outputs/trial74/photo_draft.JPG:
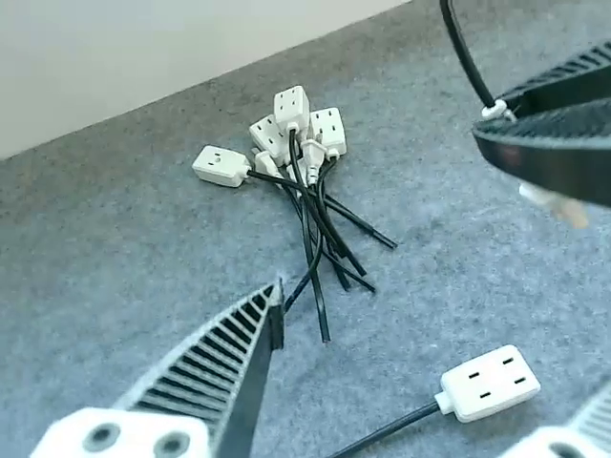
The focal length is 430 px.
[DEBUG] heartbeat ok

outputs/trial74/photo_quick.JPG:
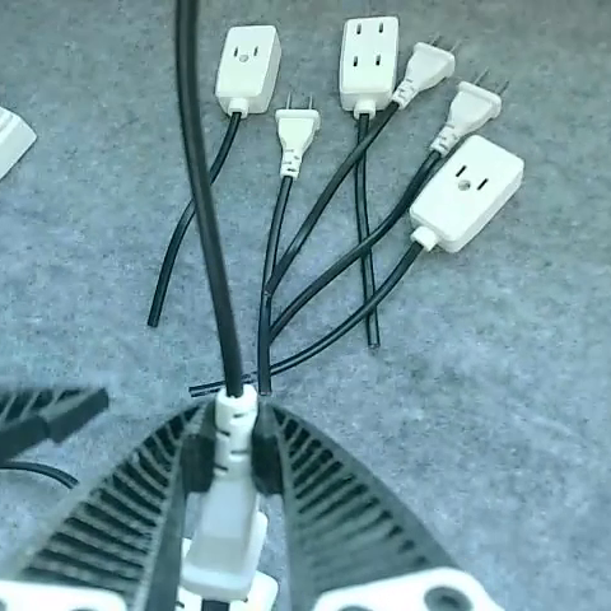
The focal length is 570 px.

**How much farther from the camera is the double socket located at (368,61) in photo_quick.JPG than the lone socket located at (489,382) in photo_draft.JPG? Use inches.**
2.0

